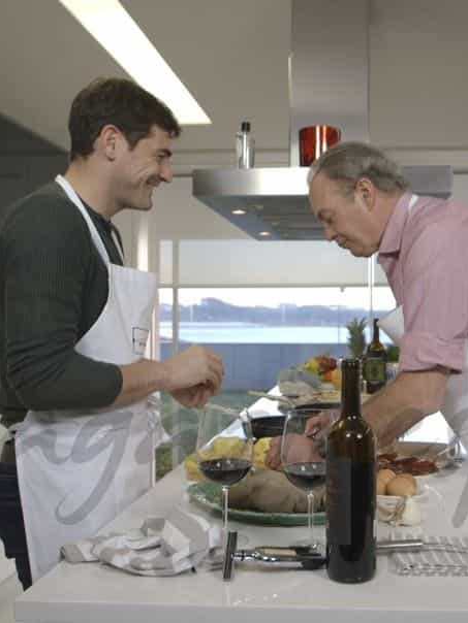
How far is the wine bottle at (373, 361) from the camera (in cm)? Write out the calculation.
Opposite edges: (375, 318), (375, 392)
Real span ≈ 27.2 cm
Span in pixels = 392 − 318 = 74 px
Focal length ≈ 820 px
Depth = focal length × real span / span in pixels = 820 × 27.2 / 74 = 301.4 cm
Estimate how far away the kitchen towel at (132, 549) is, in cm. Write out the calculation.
Opposite edges: (66, 562), (207, 518)
Real span ≈ 19.5 cm
Span in pixels = √((207 − 66)² + (562 − 518)²) = 148 px
Depth = focal length × real span / span in pixels = 820 × 19.5 / 148 = 108.0 cm
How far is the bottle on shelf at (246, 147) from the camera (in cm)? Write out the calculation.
Opposite edges: (243, 120), (246, 169)
Real span ≈ 16.3 cm
Span in pixels = √((246 − 243)² + (169 − 120)²) = 49 px
Depth = focal length × real span / span in pixels = 820 × 16.3 / 49 = 272.8 cm
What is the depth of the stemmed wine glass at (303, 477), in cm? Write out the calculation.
Opposite edges: (301, 409), (308, 546)
Real span ≈ 18.5 cm
Span in pixels = √((308 − 301)² + (546 − 409)²) = 137 px
Depth = focal length × real span / span in pixels = 820 × 18.5 / 137 = 110.7 cm
